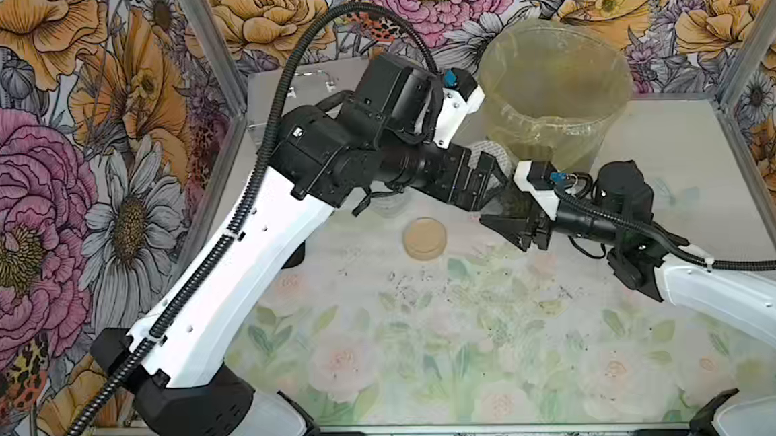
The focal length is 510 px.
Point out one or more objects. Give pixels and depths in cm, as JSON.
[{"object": "loose beige lid", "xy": [424, 238], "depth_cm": 99.6}, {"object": "peeled foil seal disc", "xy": [479, 300], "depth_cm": 91.6}, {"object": "yellow bin liner bag", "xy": [552, 89], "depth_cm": 102.3}]
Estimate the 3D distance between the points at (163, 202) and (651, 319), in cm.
91.9
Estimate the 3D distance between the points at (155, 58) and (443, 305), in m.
0.692
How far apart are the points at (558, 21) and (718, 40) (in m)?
0.376
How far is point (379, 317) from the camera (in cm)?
89.5
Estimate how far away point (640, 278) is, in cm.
63.9
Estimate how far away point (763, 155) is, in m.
1.141
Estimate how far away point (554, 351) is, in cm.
86.2
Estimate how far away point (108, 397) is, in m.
0.373
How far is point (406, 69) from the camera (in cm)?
47.5
